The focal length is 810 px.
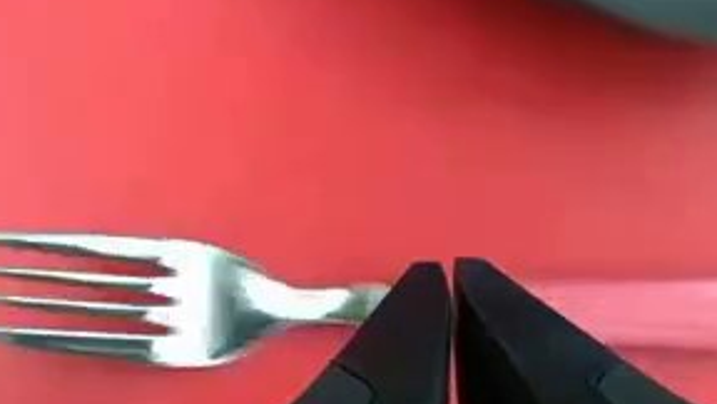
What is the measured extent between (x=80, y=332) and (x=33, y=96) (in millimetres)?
55

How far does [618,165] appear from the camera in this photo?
8.87 inches

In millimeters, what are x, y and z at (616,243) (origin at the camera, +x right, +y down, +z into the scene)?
(70, 11, 220)

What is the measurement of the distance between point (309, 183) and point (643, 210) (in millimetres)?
95

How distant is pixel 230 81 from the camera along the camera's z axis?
200mm

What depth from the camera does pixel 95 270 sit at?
0.597 ft

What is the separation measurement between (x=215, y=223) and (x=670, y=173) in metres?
0.130

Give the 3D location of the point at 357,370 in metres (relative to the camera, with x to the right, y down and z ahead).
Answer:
(0.000, 0.015, 0.074)

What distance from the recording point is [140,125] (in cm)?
19.1

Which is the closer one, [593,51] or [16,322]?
[16,322]

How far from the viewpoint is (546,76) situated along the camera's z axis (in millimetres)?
225

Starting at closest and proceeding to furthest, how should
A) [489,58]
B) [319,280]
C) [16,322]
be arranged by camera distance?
1. [16,322]
2. [319,280]
3. [489,58]

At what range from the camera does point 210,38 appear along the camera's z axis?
0.201 metres

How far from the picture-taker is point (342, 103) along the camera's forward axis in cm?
20.7

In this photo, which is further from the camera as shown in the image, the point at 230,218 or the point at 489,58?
the point at 489,58

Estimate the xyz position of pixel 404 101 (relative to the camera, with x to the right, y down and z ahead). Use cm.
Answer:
(1.2, -2.7, 21.1)

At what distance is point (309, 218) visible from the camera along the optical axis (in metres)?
0.198

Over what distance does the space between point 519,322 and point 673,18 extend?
0.151m

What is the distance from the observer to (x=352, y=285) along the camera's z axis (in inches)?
7.69

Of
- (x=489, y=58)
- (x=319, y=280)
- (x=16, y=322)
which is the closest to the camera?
(x=16, y=322)

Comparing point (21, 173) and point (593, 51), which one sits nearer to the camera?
point (21, 173)

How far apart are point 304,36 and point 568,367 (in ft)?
0.492

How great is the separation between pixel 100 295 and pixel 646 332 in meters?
0.134
